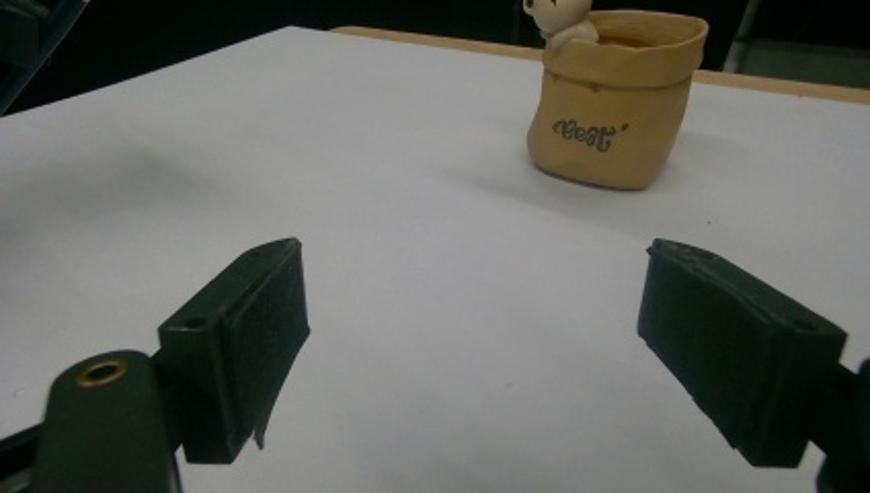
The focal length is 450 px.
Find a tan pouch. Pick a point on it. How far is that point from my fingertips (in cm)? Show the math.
Where the fingertips would meet: pixel (469, 272), depth ~ 11.2 cm
Tan pouch: pixel (618, 79), depth ~ 21.0 cm
Ahead = object depth - fingertip depth = 21.0 - 11.2 = 9.8 cm
Right of the fingertips ~ 7.8 cm
Down from the fingertips ~ -8.5 cm
Straight-line distance = sqrt(ahead**2 + right**2 + down**2) = sqrt(9.8**2 + 7.8**2 + (-8.5)**2) = 15.1 cm
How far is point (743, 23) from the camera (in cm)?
132.3
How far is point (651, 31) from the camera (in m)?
0.246
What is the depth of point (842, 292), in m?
0.179
